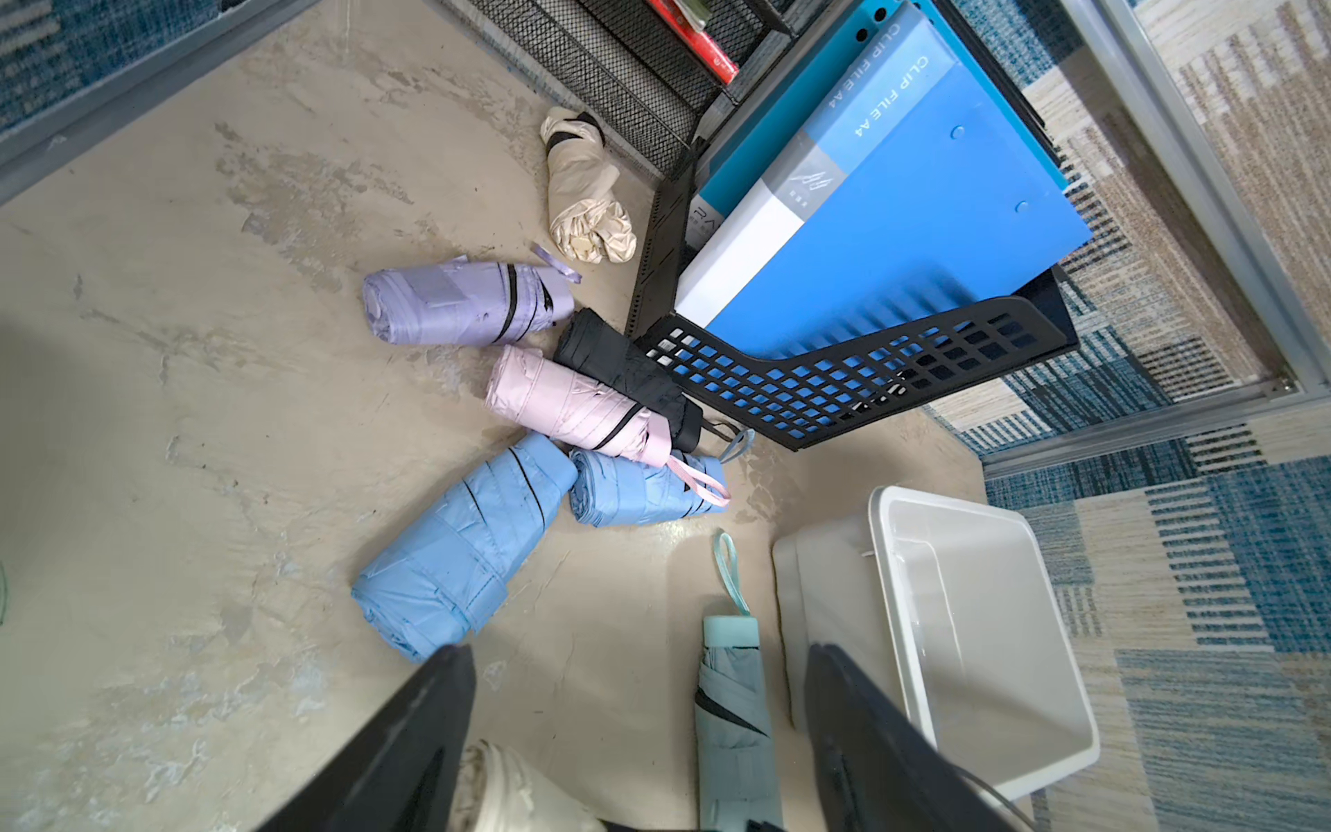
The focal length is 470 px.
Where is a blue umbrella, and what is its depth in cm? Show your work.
Pixel: (432, 591)
Opposite edges: (434, 504), (507, 581)
Apparent size = √((507 − 434)² + (581 − 504)²) = 106 px
Real size ≈ 6.7 cm
Distance from the camera = focal length × real size ÷ apparent size = 470 × 6.7 ÷ 106 = 29.7 cm
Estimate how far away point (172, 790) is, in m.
0.23
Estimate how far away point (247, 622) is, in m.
0.26
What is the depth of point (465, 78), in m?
0.49
